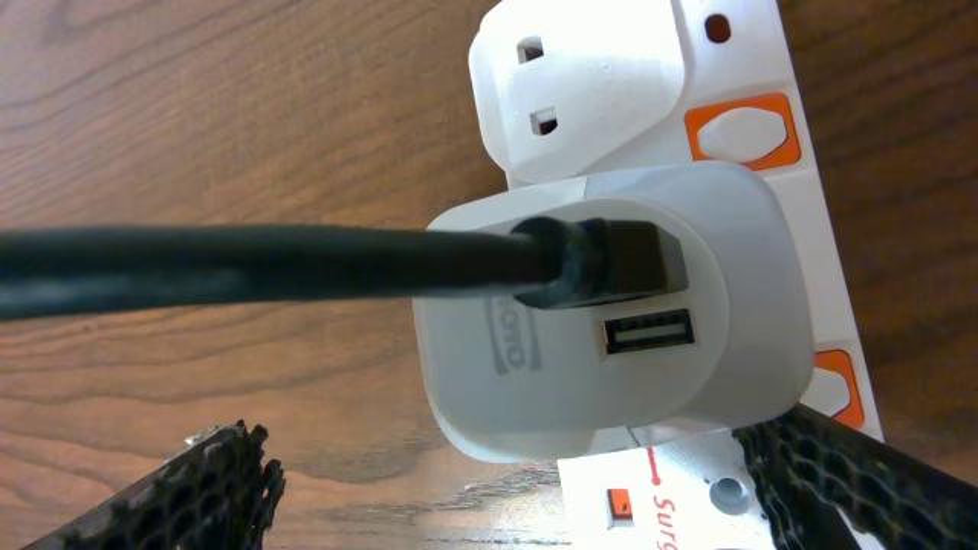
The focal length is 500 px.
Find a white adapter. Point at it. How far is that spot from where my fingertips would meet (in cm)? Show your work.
Where the fingertips would meet: at (483, 454), depth: about 9.5 cm
White adapter: at (680, 364), depth: about 7.4 cm
Forward = object depth - fingertip depth = 7.4 - 9.5 = -2.1 cm
Right of the fingertips: about 2.9 cm
Down from the fingertips: about -2.1 cm
Straight-line distance = sqrt(forward^2 + right^2 + down^2) = sqrt((-2.1)^2 + 2.9^2 + (-2.1)^2) = 4.2 cm
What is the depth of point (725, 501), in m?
0.101
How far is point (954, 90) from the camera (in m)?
0.106
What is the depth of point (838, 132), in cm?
11.4
